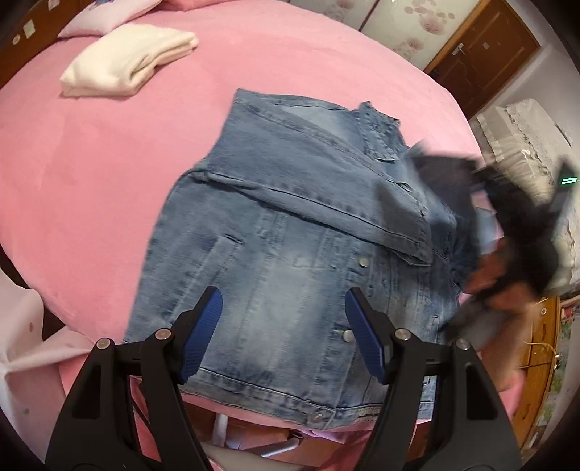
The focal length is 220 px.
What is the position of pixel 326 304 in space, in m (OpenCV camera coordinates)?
(0.050, 0.088, 0.270)

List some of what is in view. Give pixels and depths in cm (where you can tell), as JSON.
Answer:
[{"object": "folded cream-white garment", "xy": [127, 59]}, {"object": "pink bed sheet", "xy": [109, 163], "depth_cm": 25.2}, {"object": "faded blue denim jacket", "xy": [290, 232], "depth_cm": 29.4}]

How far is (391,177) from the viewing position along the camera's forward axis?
0.398m

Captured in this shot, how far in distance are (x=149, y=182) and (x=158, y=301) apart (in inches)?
6.46

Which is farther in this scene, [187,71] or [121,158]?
[187,71]

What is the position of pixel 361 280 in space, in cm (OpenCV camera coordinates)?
(10.4, 6.4, 29.5)

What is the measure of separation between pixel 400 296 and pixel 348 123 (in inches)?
13.66

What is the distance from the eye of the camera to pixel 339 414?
216 mm

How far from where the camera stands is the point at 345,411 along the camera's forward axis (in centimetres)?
22.0

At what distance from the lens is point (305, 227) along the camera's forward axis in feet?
0.994

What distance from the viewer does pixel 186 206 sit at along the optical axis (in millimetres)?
266

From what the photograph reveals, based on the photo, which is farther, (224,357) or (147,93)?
(147,93)

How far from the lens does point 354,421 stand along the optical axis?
8.52 inches

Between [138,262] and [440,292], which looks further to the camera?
[440,292]

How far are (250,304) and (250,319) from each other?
0.018 meters

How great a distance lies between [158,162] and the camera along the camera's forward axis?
0.279 metres

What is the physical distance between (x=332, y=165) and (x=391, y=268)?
19.2 cm

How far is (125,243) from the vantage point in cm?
23.0
